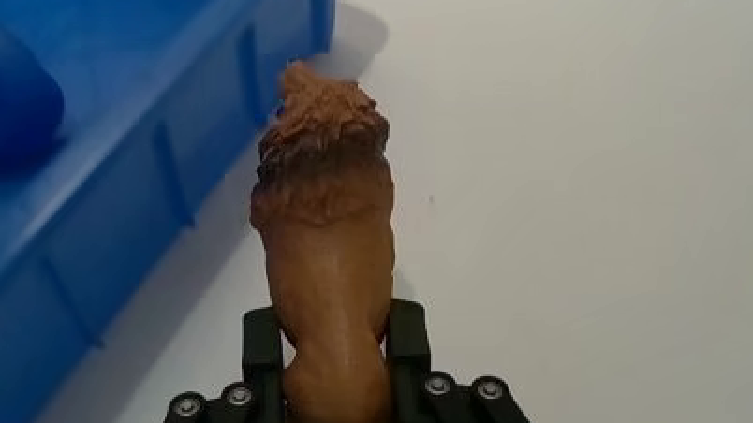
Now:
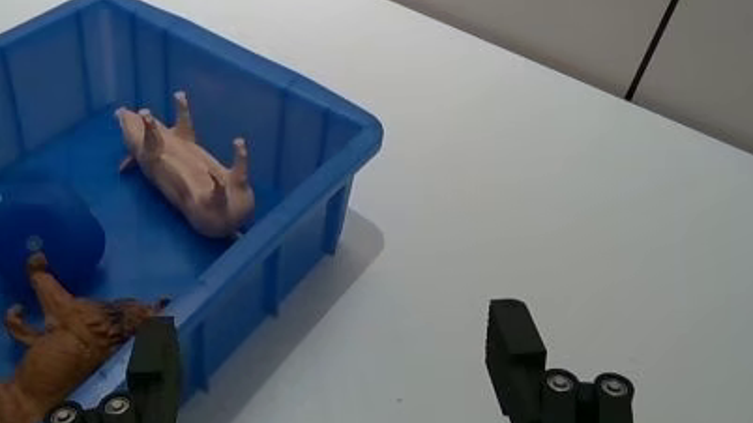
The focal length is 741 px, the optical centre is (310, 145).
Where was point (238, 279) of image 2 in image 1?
[198, 69]
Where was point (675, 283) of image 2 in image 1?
[750, 30]
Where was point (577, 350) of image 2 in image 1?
[643, 120]
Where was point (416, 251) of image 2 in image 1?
[430, 38]
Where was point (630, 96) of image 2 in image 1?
out of view
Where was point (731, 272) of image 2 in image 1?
out of view
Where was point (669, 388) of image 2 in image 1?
out of view
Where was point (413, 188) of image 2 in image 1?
out of view
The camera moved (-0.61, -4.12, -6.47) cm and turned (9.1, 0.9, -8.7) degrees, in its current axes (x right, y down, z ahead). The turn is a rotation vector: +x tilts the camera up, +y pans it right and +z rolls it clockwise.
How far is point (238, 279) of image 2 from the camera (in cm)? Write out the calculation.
Match in image 1: (198, 69)
Lens distortion: small
With the camera's turn undone = (198, 69) rotated by (-9.1, -0.9, 8.7) degrees = (191, 170)
Parallax in y = 170 - 279 = -109 px
Pixels from centre = 170 - 145 = 25 px
Depth = (focal length * move down - pixels from centre * move ahead) / parallax = (741 * (-4.12) - 25 * (-6.47)) / (-109) = (-3052.92 - (-161.75)) / (-109) = -2891.17 / (-109) = 26.5 cm
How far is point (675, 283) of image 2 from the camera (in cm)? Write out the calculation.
Match in image 1: (750, 30)
Lens distortion: small
With the camera's turn undone = (750, 30) rotated by (-9.1, -0.9, 8.7) degrees = (736, 214)
Parallax in y = 214 - 283 = -69 px
Pixels from centre = 214 - 145 = 69 px
Depth = (focal length * move down - pixels from centre * move ahead) / parallax = (741 * (-4.12) - 69 * (-6.47)) / (-69) = (-3052.92 - (-446.43)) / (-69) = -2606.49 / (-69) = 37.8 cm
